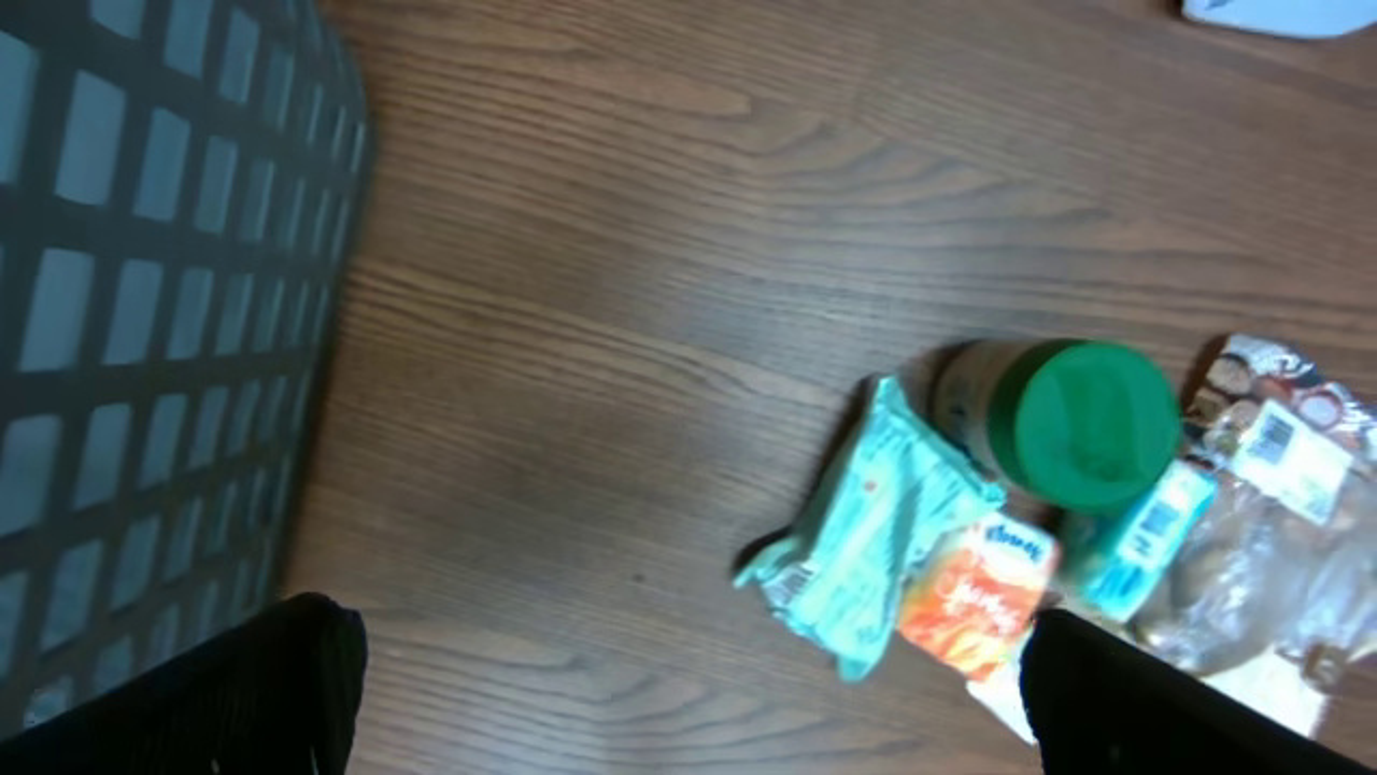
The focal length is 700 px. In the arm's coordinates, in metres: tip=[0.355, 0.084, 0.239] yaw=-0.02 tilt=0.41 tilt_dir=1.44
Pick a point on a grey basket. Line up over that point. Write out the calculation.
Grey basket: at (188, 132)
Spot straight below the gripper: (662, 435)
Gap right in the picture ≈ -0.122 m
Gap up in the picture ≈ 0.093 m
Picture right, in the arm's axes = (cos(yaw), sin(yaw)) = (cos(-0.02), sin(-0.02)) = (1.000, -0.020)
Picture up, in the arm's axes = (-sin(yaw), cos(yaw)) = (0.020, 1.000)
Move = gap right × picture right + gap up × picture up = -0.122 × (1.000, -0.020) + 0.093 × (0.020, 1.000) = (-0.120, 0.095) m
Target = tip + move = (0.355, 0.084) + (-0.120, 0.095) = (0.235, 0.179) m
Distance to move = √((-0.120)² + 0.095²) = 0.153 m
Already lined up (within 0.02 m)? 0.153 ≥ 0.02, so no
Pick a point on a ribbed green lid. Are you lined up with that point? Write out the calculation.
Ribbed green lid: at (1083, 405)
Spot straight below the gripper: (662, 435)
Gap right in the picture ≈ 0.157 m
Gap up in the picture ≈ 0.021 m
Picture right, in the arm's axes = (cos(yaw), sin(yaw)) = (cos(-0.02), sin(-0.02)) = (1.000, -0.020)
Picture up, in the arm's axes = (-sin(yaw), cos(yaw)) = (0.020, 1.000)
Move = gap right × picture right + gap up × picture up = 0.157 × (1.000, -0.020) + 0.021 × (0.020, 1.000) = (0.157, 0.018) m
Target = tip + move = (0.355, 0.084) + (0.157, 0.018) = (0.512, 0.102) m
Distance to move = √(0.157² + 0.018²) = 0.158 m
Lined up (within 0.02 m)? 0.158 ≥ 0.02, so no
